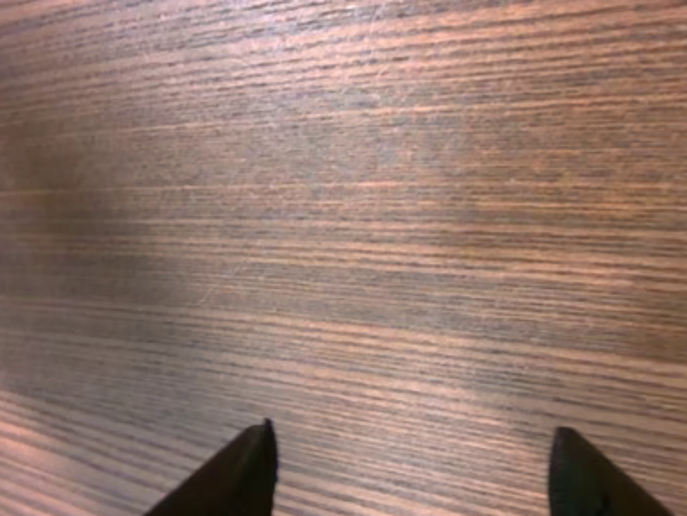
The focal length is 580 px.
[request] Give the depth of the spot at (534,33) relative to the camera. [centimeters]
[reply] ~10 cm
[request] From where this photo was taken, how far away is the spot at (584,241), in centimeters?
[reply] ~10 cm
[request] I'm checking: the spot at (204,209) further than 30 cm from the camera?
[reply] no
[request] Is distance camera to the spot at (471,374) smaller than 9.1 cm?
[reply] no
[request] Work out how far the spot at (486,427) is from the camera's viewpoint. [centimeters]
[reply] ~13 cm
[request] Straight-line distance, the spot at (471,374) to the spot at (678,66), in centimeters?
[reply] ~7 cm
